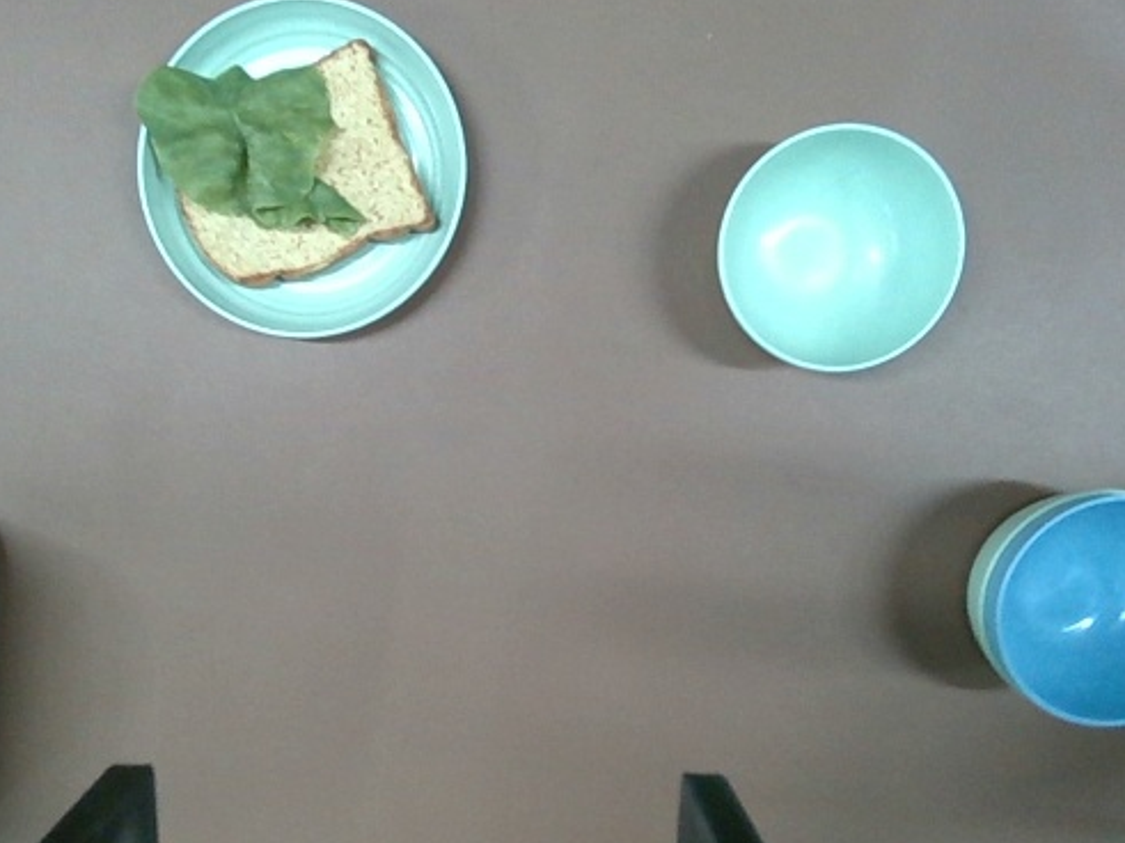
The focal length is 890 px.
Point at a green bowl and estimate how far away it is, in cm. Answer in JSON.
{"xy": [842, 246], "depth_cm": 53.1}
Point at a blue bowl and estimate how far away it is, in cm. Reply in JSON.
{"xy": [1087, 589], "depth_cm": 53.9}
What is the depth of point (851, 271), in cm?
53.1
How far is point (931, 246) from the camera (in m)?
0.497
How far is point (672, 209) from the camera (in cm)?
54.1
